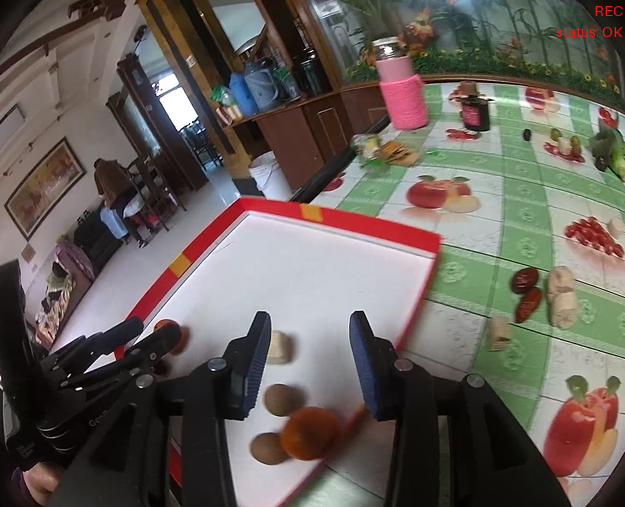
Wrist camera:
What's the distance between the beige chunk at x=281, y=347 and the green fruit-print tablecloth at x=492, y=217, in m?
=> 0.227
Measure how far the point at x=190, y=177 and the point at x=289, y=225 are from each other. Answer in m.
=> 3.600
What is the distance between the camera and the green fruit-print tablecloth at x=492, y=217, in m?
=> 0.197
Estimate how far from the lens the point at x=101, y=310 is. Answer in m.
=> 2.021
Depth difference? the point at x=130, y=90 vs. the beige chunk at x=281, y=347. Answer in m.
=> 2.006
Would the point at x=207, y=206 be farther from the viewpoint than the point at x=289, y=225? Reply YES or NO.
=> YES
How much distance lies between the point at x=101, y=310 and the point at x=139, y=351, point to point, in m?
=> 3.060
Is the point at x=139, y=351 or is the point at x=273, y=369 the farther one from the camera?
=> point at x=273, y=369
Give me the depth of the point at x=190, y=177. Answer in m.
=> 3.220
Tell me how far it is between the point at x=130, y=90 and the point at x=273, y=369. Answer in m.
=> 3.982
